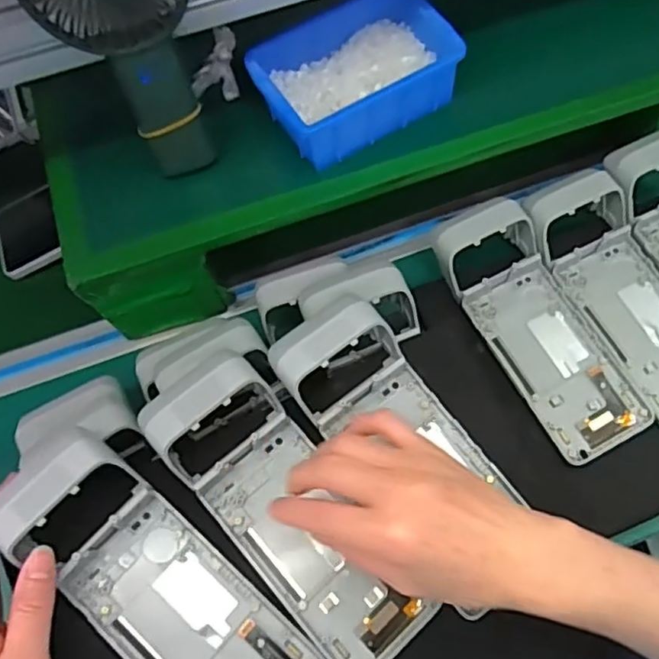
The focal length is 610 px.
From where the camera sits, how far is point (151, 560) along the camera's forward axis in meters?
0.406

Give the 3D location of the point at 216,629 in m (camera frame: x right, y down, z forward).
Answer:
(-0.071, 0.191, 0.391)

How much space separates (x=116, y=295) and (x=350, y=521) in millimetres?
267

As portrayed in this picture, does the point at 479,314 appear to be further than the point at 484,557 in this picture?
Yes

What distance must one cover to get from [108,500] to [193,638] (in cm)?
10.4

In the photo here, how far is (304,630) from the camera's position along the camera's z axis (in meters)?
0.388

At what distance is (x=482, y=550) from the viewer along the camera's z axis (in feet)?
1.091

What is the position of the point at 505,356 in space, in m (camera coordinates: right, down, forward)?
(0.146, 0.022, 0.496)

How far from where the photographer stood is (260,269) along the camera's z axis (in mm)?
573

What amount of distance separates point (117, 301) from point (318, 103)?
21.8cm

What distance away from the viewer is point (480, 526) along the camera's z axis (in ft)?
1.098

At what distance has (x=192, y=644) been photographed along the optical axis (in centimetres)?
38.9

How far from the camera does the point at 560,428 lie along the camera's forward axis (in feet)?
1.521

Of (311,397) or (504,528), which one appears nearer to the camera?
(504,528)

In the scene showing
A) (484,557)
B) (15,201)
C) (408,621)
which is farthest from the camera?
(15,201)

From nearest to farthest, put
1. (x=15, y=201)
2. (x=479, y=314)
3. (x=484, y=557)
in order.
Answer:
(x=484, y=557), (x=479, y=314), (x=15, y=201)

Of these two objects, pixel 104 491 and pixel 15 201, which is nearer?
pixel 104 491

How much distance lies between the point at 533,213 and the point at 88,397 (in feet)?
1.235

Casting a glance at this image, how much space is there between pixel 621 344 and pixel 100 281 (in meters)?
0.410

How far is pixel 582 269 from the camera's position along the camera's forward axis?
0.515 m

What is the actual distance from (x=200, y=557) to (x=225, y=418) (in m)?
0.099

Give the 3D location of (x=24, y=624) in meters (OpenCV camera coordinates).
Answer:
(-0.168, 0.163, 0.349)

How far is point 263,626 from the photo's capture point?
1.277 feet
